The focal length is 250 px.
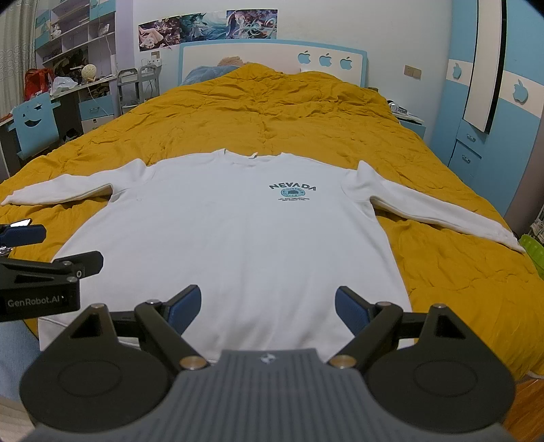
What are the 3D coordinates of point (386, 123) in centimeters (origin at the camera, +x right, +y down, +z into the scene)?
(60.1, -54.9, 111.1)

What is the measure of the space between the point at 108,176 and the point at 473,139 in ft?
6.844

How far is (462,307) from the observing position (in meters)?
0.243

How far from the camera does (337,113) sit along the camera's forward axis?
112.1 cm

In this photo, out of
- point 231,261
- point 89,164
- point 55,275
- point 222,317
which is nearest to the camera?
point 55,275

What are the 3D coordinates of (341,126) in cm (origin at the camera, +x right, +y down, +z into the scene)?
(29.8, -42.4, 93.9)

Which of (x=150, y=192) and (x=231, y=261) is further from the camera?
(x=150, y=192)

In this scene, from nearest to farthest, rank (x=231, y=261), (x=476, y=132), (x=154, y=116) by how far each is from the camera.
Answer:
(x=231, y=261)
(x=154, y=116)
(x=476, y=132)

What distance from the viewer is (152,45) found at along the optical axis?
163.9 centimetres

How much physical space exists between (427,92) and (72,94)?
3.197 m

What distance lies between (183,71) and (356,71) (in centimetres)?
141.2

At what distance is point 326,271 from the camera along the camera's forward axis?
29.4 centimetres

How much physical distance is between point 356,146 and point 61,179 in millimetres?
858

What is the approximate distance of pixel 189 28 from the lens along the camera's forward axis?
155.5cm

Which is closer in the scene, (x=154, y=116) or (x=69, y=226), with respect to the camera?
(x=69, y=226)

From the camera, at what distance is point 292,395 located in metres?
0.046

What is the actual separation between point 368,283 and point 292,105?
109.9 centimetres

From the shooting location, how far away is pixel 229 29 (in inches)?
61.55

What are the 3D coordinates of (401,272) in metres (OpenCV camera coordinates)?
(0.181, 0.056, 0.311)

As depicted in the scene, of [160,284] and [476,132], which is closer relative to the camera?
[160,284]

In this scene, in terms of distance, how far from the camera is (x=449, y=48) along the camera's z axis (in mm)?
1325

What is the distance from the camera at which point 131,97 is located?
1725 mm

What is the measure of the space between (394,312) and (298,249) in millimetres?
252
